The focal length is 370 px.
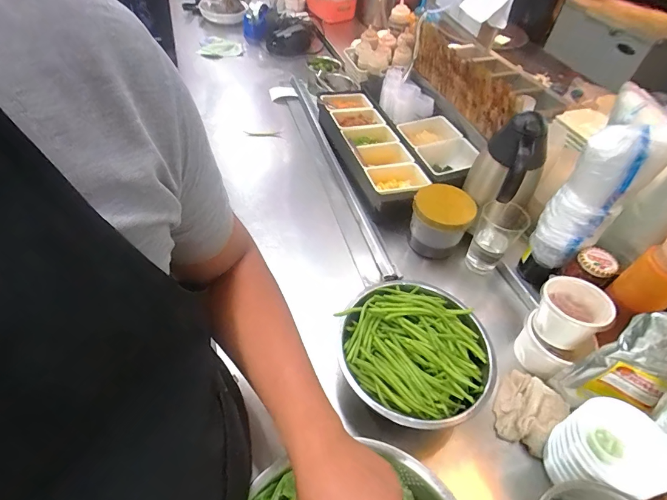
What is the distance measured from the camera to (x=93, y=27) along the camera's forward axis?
195mm

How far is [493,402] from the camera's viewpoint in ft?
1.983

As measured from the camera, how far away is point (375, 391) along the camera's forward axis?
0.522 metres

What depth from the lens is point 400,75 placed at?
97.8cm

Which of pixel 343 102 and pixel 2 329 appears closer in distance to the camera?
pixel 2 329

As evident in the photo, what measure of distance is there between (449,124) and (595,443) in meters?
0.755

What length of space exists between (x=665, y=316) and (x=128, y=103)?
0.580 meters

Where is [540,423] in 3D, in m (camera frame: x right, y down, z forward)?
(0.317, 0.266, 0.561)

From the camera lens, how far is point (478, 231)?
0.793 metres

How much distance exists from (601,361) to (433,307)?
0.779 feet

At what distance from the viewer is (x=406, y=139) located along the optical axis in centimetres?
91.9

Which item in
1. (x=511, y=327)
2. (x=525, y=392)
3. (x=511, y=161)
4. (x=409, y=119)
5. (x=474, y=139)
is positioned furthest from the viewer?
(x=409, y=119)

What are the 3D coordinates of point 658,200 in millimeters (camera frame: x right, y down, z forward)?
(518, -79, 584)

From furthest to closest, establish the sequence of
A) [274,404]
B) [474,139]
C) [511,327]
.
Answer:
[474,139], [511,327], [274,404]

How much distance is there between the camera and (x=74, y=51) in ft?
0.610

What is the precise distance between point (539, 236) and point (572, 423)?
0.326 meters

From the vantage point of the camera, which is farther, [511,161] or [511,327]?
[511,327]

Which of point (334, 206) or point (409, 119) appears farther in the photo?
point (409, 119)

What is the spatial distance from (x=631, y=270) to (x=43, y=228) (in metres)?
0.714

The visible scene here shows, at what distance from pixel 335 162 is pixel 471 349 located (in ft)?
1.962

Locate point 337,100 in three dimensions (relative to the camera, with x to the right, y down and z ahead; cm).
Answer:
(1.3, -43.6, 106.8)

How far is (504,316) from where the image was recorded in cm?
78.2

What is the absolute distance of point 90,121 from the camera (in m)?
0.194
